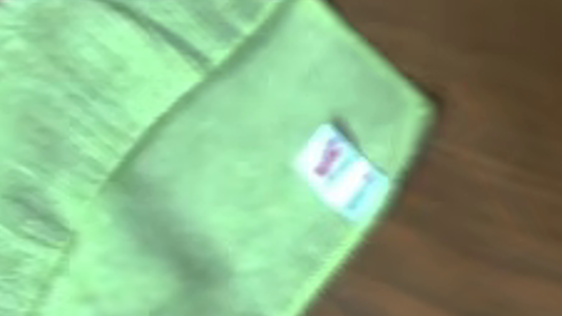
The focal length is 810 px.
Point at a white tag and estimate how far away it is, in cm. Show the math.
Pixel: (334, 165)
Edge pixels: (308, 142), (373, 207)
Size in pixels = sqrt((373 - 308)^2 + (207 - 142)^2) = 92 px
Physical size: about 3.7 cm
Distance = focal length * physical size / size in pixels = 810 * 3.7 / 92 = 32.6 cm
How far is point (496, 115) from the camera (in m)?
0.331
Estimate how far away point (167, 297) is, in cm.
30.7
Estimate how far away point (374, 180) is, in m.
0.324
